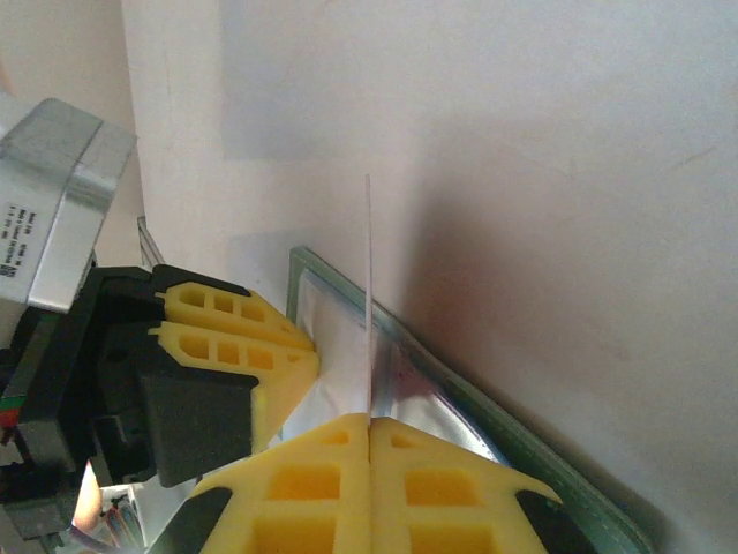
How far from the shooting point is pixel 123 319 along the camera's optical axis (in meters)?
0.160

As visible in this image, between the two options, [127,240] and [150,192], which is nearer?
[150,192]

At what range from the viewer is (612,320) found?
8.7 cm

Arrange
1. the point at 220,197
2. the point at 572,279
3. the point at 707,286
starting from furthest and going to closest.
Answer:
1. the point at 220,197
2. the point at 572,279
3. the point at 707,286

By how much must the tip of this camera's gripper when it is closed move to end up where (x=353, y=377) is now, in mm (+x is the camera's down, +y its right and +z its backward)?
(3, -6, -72)

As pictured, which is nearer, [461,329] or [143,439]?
[461,329]

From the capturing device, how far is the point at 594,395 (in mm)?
92

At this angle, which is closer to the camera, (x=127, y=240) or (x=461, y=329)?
(x=461, y=329)

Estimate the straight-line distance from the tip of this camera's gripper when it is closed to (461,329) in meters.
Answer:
0.043

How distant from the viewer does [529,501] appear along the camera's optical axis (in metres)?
0.060

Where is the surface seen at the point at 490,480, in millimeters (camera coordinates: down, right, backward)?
(30, 18, -66)

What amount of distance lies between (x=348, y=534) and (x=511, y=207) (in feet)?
0.249

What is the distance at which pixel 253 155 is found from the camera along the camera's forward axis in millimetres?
232

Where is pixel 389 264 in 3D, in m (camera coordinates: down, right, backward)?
(-0.004, 0.007, -0.146)

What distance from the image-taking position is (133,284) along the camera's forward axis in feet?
0.532

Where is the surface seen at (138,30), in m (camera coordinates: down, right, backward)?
(-0.241, -0.223, -0.438)

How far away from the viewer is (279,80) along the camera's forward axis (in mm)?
192

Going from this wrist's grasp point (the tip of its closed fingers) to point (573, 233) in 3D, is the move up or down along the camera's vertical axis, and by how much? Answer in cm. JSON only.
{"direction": "up", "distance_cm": 4.2}

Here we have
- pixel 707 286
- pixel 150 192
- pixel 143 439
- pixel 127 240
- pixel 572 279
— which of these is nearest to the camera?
pixel 707 286

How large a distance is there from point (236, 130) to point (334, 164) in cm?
10.8

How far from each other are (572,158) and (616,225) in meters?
0.016

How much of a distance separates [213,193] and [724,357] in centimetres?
29.0

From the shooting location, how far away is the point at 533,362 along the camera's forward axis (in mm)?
104

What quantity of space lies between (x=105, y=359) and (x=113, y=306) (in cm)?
2.8

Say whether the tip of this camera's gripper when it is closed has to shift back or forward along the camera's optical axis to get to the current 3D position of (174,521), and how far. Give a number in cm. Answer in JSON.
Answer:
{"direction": "back", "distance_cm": 3.8}

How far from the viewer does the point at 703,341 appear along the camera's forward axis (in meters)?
0.074
